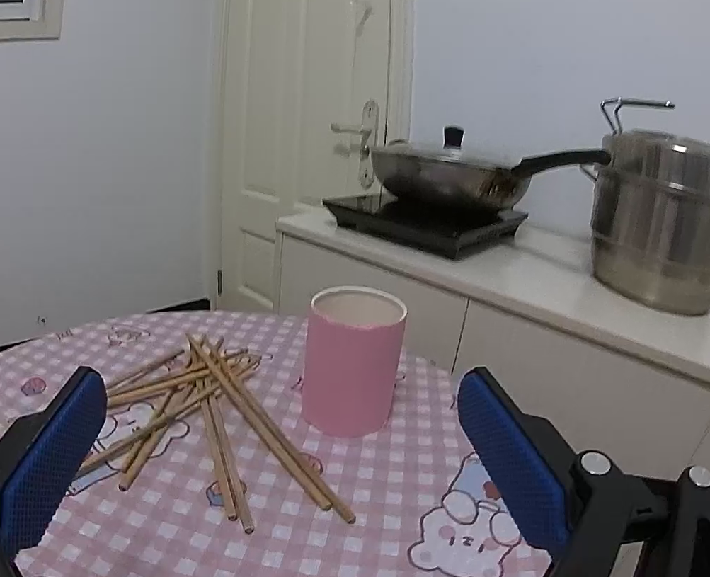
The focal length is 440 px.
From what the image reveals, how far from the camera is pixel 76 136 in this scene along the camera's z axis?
1.30 metres

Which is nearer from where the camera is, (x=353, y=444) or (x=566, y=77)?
(x=353, y=444)

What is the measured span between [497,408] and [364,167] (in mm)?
1218

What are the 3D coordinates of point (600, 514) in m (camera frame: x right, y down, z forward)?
(0.046, 0.041, 0.062)

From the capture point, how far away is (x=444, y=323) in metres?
0.61

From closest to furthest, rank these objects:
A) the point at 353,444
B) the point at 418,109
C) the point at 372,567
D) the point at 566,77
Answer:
the point at 372,567
the point at 353,444
the point at 566,77
the point at 418,109

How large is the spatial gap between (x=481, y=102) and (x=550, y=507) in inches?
41.80

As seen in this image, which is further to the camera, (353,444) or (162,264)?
(162,264)

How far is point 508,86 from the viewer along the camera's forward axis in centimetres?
91.6

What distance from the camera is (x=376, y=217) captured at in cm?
71.5

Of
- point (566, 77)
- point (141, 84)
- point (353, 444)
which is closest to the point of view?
point (353, 444)

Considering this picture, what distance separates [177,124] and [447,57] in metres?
1.15

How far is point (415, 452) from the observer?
1.157 ft

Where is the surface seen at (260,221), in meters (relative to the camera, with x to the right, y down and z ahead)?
(-0.360, -0.256, 1.631)

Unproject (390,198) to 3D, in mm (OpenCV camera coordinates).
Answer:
(74, -180, 873)

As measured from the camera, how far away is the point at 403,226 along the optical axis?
68.2 centimetres

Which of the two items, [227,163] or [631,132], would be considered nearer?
[631,132]

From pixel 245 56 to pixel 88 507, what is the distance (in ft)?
5.37

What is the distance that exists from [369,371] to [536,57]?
878 mm

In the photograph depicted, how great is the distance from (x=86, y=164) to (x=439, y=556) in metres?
1.66

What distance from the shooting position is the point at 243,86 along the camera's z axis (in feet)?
4.99

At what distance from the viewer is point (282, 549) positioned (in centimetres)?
24.6

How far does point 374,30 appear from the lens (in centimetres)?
109.5
